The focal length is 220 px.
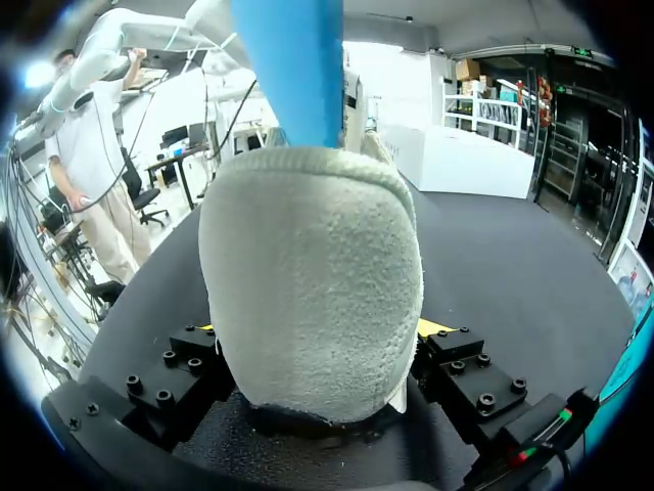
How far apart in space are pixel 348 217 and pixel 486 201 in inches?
15.22

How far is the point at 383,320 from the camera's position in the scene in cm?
5.4

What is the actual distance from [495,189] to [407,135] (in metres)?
0.206

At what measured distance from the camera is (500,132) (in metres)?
2.662

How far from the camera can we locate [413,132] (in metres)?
0.330

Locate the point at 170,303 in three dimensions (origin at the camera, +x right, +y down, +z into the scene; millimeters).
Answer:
(-145, 57, 153)

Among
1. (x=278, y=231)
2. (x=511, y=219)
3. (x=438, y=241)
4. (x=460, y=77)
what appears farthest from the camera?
(x=460, y=77)

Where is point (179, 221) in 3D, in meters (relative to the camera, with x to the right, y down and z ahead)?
(-1.712, -0.228, 2.046)

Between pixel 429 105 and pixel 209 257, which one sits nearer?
pixel 209 257

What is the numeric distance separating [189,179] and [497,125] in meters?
4.388

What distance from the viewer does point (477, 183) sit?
31.8 centimetres

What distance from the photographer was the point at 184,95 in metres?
2.997

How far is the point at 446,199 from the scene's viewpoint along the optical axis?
1.005ft

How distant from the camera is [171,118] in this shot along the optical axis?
312.5cm

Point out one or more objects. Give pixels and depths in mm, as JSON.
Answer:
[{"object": "insole", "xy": [312, 281], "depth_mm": 51}]

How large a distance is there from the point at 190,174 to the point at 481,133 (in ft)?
15.672

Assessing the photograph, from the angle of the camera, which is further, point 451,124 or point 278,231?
point 451,124

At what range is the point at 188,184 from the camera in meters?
2.036
